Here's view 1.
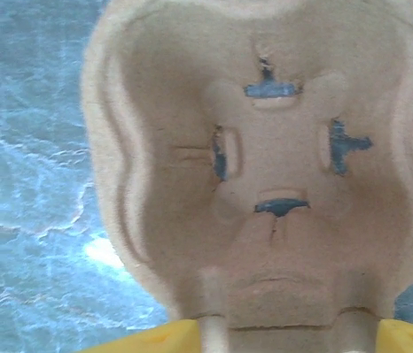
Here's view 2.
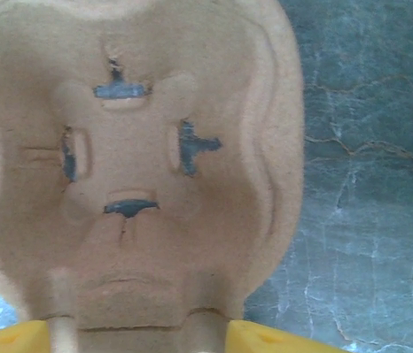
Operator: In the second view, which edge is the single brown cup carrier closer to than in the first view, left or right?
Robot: left
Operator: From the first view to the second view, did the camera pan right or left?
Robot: right
